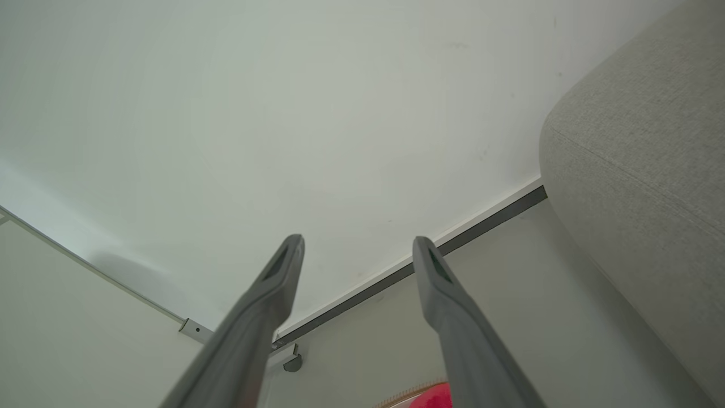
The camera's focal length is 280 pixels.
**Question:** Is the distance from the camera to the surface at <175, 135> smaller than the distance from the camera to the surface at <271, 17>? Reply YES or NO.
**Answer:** NO

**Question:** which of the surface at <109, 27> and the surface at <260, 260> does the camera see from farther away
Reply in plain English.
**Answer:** Of the surface at <109, 27> and the surface at <260, 260>, the one farther from the camera is the surface at <260, 260>.

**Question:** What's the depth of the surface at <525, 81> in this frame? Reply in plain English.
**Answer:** Looking through the camera, the surface at <525, 81> is about 53.9 cm away.

